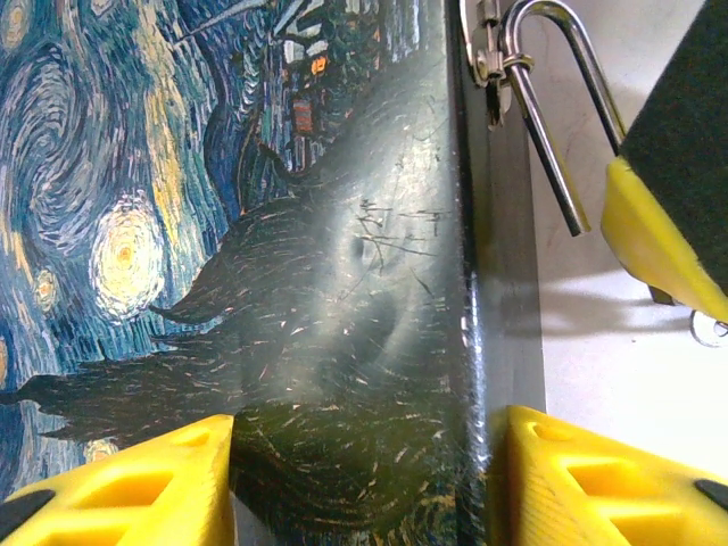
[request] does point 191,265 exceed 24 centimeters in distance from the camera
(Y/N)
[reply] N
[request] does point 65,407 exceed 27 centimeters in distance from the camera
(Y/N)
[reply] N
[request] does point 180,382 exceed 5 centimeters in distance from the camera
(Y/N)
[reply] Y
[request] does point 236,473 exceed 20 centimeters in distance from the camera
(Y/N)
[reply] N
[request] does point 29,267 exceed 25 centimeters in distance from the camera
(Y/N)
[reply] N
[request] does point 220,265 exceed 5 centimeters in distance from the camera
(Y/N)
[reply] Y
